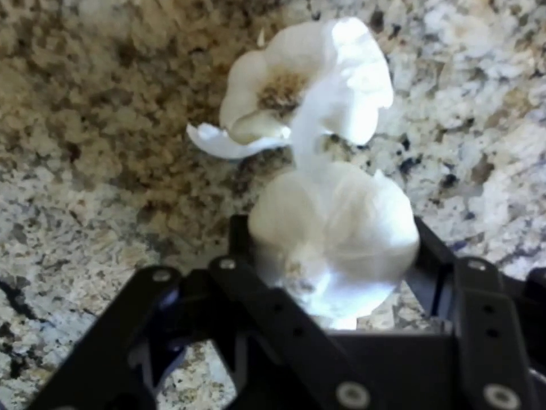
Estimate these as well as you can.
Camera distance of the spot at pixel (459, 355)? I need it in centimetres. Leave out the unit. 8.3
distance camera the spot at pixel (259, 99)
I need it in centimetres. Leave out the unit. 13.4
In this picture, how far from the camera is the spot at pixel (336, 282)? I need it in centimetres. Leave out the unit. 13.6
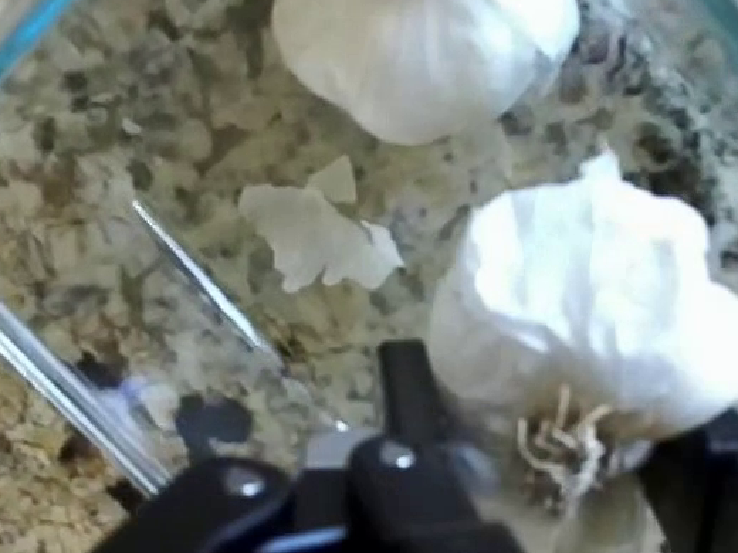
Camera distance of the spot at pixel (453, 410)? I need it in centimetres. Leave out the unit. 15.6
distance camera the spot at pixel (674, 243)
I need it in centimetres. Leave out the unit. 14.5
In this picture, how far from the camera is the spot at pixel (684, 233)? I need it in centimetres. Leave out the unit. 14.7
